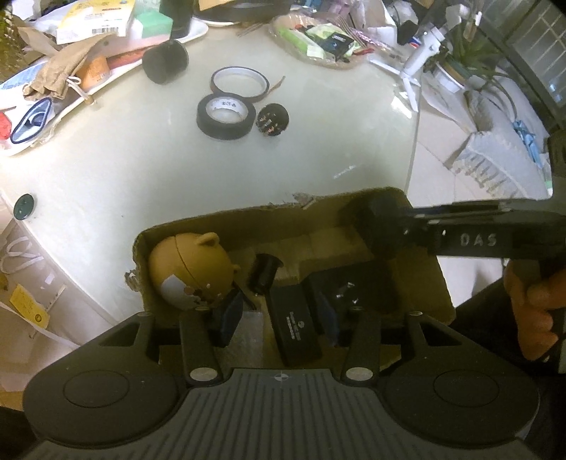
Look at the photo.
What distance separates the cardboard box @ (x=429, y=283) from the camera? ~21.4 cm
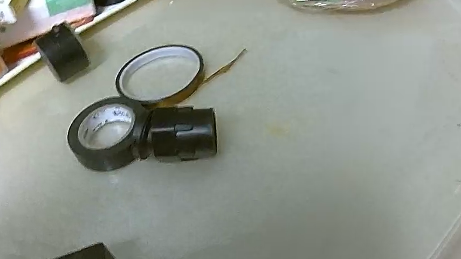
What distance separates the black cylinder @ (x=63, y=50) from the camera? ~39.3 cm
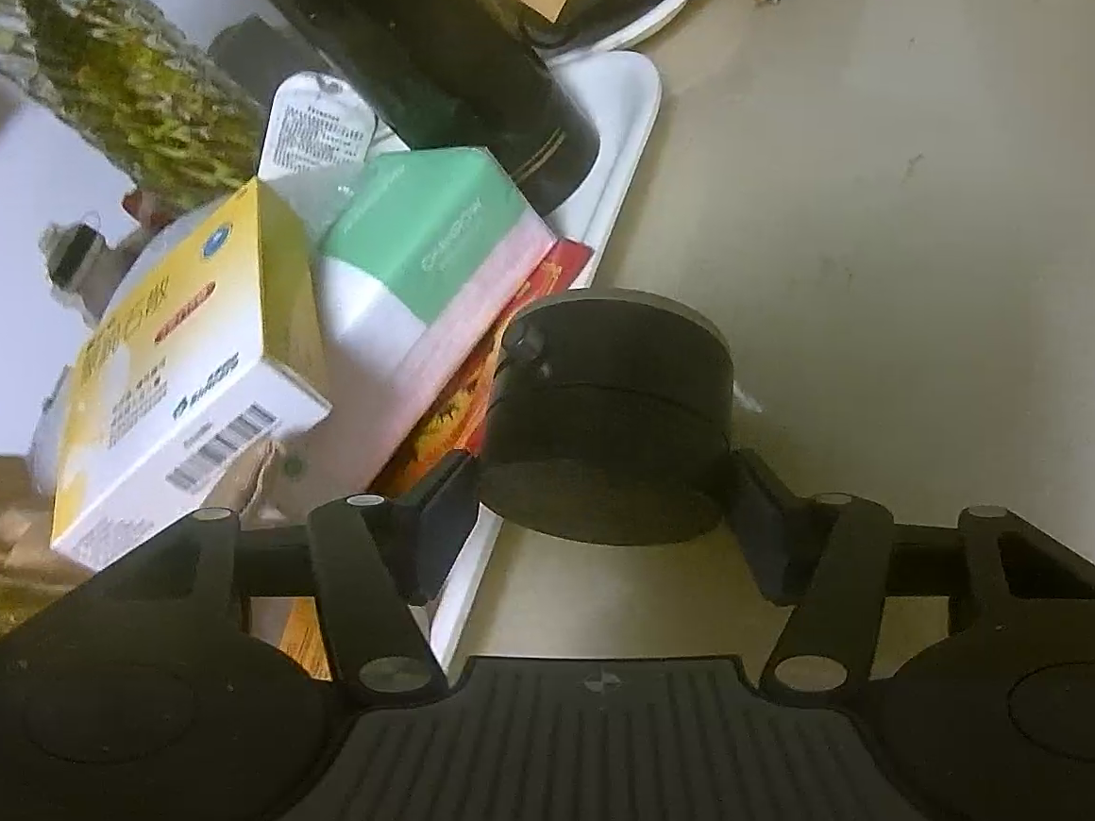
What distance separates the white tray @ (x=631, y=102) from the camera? ~27.9 cm
